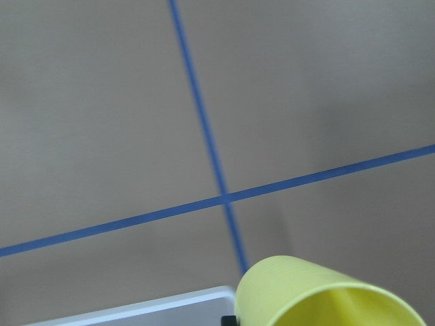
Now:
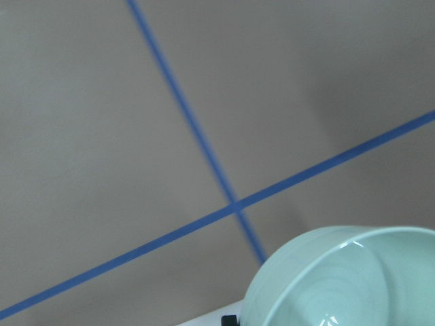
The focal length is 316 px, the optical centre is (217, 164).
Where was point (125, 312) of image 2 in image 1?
[95, 279]
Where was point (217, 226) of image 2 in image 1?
[205, 213]
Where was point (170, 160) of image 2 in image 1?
[174, 144]
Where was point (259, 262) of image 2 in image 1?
[237, 255]
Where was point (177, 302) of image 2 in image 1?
[149, 279]
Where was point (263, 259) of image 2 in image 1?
[241, 253]
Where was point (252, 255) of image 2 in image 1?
[231, 247]
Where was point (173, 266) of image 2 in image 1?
[154, 243]
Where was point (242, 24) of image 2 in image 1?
[265, 41]
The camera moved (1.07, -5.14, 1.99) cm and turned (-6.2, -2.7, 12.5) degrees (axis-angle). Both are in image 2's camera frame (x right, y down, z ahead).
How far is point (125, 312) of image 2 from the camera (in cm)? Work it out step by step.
In image 1: (95, 279)
Lens distortion: small
Without the rotation = (95, 279) rotated by (6.2, 2.7, -12.5) degrees = (138, 261)
Parallax in y = 261 − 312 = -51 px
Pixels from centre = 261 − 164 = 97 px
Depth = (focal length × move down − pixels from centre × move ahead) / parallax = (316 × (-5.14) − 97 × 1.99) / (-51) = (-1624.24 − 193.03) / (-51) = -1817.27 / (-51) = 35.6 cm
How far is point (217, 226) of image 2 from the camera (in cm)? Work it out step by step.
In image 1: (205, 213)
Lens distortion: small
Without the rotation = (205, 213) rotated by (6.2, 2.7, -12.5) degrees = (227, 178)
Parallax in y = 178 − 226 = -48 px
Pixels from centre = 178 − 164 = 14 px
Depth = (focal length × move down − pixels from centre × move ahead) / parallax = (316 × (-5.14) − 14 × 1.99) / (-48) = (-1624.24 − 27.86) / (-48) = -1652.1 / (-48) = 34.4 cm
